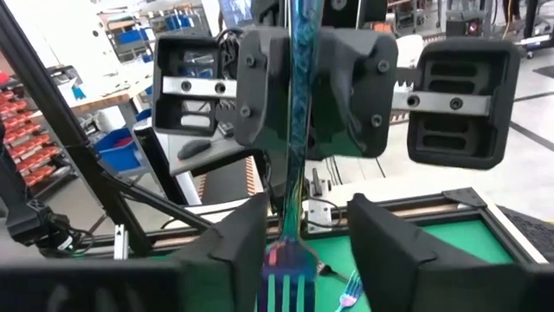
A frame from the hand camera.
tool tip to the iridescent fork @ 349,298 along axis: 25.2 cm
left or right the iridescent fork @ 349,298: right
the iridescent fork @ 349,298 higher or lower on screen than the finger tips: lower
